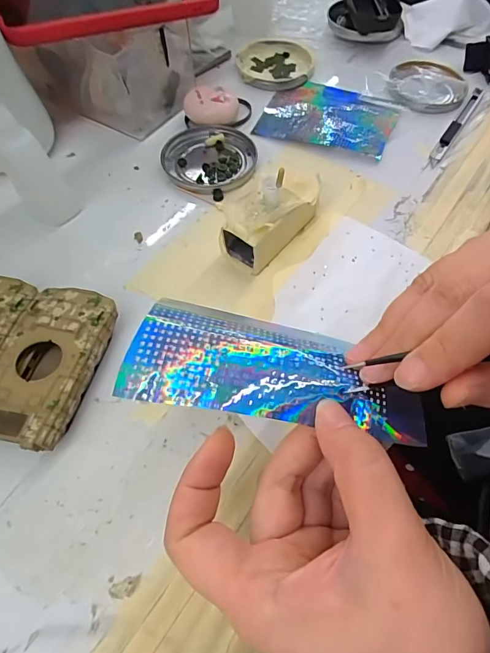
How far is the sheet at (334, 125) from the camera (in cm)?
38.9
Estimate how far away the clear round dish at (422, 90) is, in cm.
41.6
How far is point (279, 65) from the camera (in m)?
0.43
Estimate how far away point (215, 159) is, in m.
0.35
